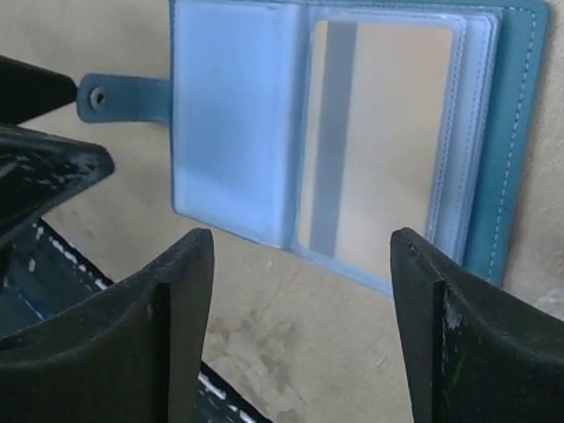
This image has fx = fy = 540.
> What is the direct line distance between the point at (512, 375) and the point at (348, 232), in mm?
135 mm
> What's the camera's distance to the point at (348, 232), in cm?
20 cm
